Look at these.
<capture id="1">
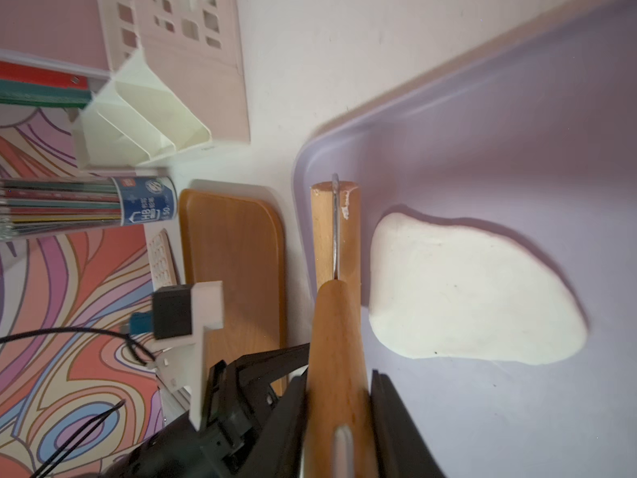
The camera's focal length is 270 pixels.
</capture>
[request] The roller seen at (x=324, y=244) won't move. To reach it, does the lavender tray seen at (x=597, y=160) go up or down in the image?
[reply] Down
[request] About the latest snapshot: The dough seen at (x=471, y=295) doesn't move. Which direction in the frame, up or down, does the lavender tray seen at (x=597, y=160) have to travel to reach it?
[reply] Down
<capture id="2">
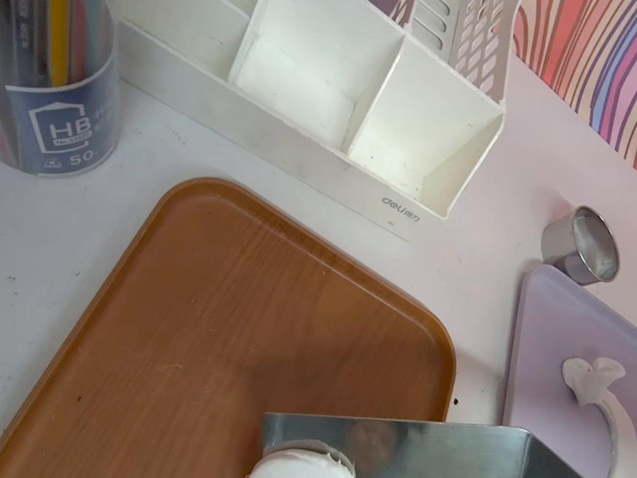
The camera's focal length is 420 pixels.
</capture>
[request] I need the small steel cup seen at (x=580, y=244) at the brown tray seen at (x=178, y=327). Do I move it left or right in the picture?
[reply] Left
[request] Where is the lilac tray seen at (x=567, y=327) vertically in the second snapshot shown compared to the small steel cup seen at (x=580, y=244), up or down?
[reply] Down
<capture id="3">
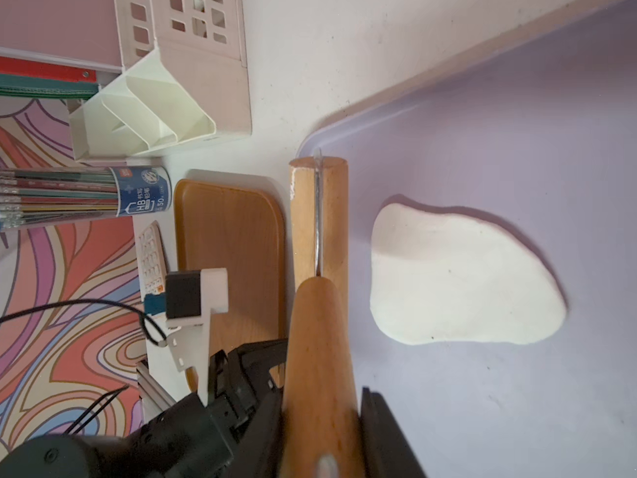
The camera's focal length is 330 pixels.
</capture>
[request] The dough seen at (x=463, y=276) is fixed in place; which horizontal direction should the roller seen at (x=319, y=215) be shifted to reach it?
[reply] Right
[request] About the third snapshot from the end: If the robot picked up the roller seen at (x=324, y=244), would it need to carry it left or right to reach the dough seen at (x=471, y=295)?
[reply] Right
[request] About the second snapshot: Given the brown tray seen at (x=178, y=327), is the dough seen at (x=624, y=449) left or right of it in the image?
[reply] Right
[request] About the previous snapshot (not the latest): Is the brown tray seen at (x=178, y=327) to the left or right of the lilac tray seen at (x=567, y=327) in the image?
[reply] Left
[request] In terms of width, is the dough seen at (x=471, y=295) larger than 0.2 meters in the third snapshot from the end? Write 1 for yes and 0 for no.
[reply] 0
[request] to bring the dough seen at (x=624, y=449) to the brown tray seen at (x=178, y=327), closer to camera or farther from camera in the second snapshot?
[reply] Closer
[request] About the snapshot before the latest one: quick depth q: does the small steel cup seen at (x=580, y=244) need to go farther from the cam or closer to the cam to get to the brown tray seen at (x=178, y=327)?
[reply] Closer
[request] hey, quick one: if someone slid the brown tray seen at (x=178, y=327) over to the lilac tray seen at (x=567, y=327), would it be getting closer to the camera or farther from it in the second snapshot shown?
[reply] Farther
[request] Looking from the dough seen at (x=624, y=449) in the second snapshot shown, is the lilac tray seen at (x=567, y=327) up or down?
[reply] Up
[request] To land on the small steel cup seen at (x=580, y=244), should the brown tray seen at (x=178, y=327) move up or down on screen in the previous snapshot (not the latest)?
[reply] Up
